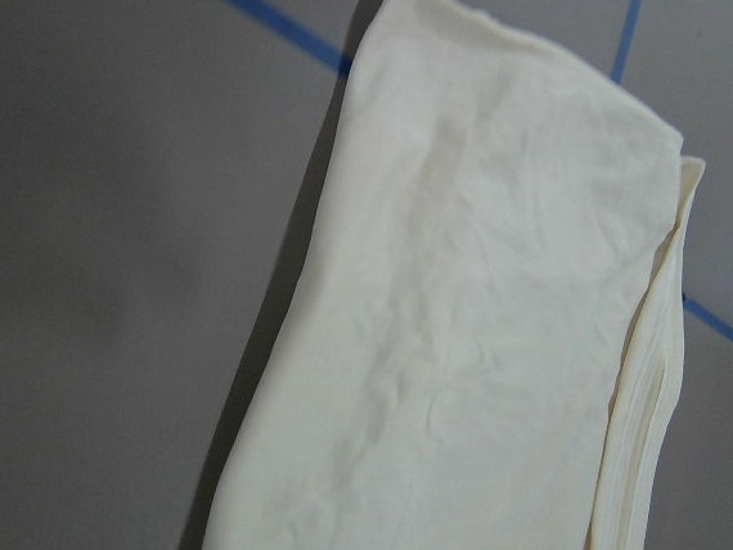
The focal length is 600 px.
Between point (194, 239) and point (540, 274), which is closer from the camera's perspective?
point (194, 239)

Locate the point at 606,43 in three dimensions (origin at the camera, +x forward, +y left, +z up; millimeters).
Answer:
(378, -153, 149)

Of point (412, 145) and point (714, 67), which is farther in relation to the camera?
point (714, 67)

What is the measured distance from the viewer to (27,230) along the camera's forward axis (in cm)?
20.6

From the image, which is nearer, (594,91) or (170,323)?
(170,323)

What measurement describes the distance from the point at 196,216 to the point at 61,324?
0.06 m

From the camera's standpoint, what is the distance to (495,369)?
31.3 centimetres

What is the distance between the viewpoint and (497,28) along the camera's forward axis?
11.94 inches

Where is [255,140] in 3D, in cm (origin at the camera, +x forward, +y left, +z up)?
(24.9, 4.6, 5.6)

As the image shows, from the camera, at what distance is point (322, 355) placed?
0.853ft

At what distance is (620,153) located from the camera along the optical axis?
0.36 meters

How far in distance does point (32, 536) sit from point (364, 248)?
0.16 metres

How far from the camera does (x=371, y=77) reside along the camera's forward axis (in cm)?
26.9

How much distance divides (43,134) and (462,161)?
7.20 inches

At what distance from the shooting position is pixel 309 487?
10.15 inches

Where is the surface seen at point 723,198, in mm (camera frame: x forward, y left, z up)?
(453, -273, 59)

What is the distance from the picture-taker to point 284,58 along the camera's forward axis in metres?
0.26

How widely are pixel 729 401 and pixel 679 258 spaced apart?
13.5 centimetres

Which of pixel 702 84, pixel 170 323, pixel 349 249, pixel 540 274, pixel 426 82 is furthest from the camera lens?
pixel 702 84

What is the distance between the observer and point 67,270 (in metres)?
0.21

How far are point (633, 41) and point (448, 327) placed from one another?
25.1 cm

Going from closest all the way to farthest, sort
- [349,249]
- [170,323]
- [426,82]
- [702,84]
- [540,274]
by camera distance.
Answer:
[170,323] < [349,249] < [426,82] < [540,274] < [702,84]

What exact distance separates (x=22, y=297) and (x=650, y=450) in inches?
14.94
